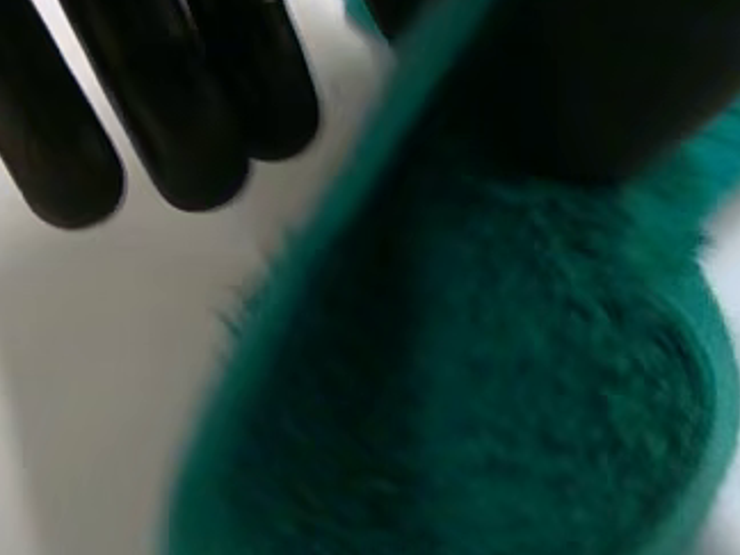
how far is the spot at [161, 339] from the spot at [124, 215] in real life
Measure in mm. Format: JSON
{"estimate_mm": 33}

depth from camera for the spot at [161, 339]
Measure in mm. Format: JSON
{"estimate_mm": 147}

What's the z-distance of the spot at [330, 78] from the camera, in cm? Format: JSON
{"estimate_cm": 18.6}

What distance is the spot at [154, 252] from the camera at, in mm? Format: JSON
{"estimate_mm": 160}

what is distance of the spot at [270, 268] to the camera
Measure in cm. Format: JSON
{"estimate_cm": 15.5}

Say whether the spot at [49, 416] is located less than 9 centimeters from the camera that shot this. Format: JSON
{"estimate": false}

